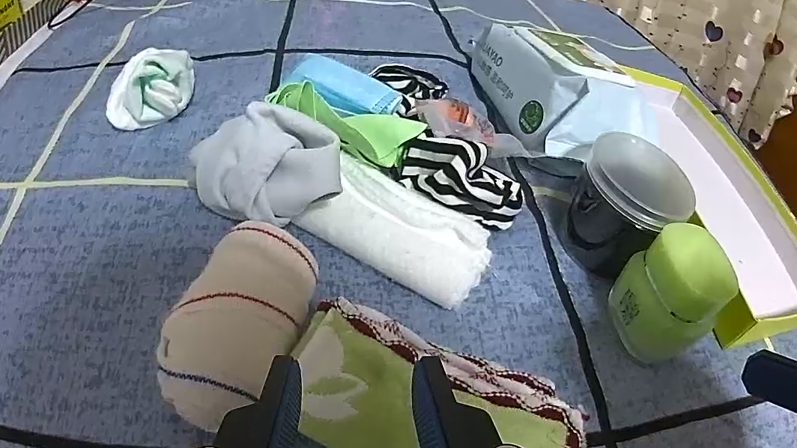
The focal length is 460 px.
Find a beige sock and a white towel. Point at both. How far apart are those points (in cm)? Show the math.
Beige sock: at (244, 313), depth ≈ 16.3 cm
White towel: at (431, 249), depth ≈ 21.7 cm
Difference across the image ≈ 8.0 cm
Depth difference = 21.7 - 16.3 = 5.4 cm
Straight-line distance = √(difference across the image² + depth difference²) = √(8.0² + 5.4²) = 9.7 cm
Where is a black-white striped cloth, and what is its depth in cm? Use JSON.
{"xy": [449, 171], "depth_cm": 21.4}
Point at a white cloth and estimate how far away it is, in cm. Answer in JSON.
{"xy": [153, 87], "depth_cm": 26.8}
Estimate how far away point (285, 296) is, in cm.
17.5
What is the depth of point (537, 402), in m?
0.15
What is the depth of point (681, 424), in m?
0.18
